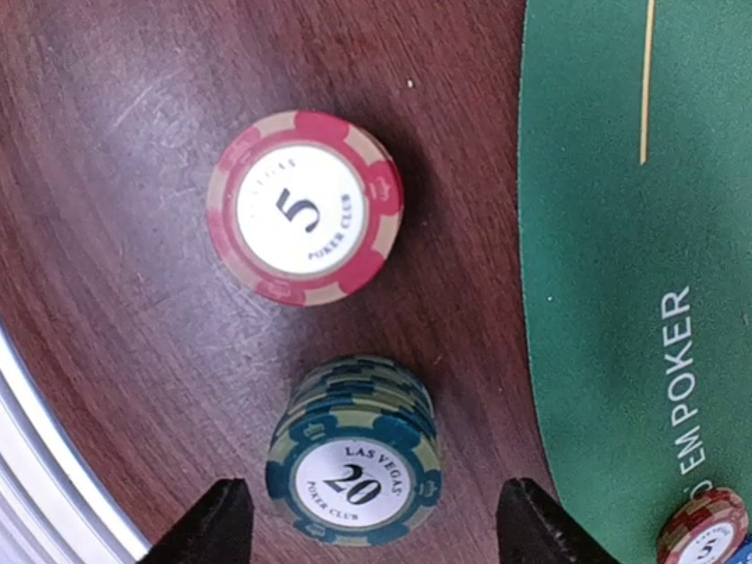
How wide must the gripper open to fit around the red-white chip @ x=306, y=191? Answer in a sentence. To grasp the red-white chip @ x=306, y=191, the gripper must open about 3.9cm.
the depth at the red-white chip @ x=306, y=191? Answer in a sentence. The camera sees the red-white chip @ x=306, y=191 at a depth of 9.2cm.
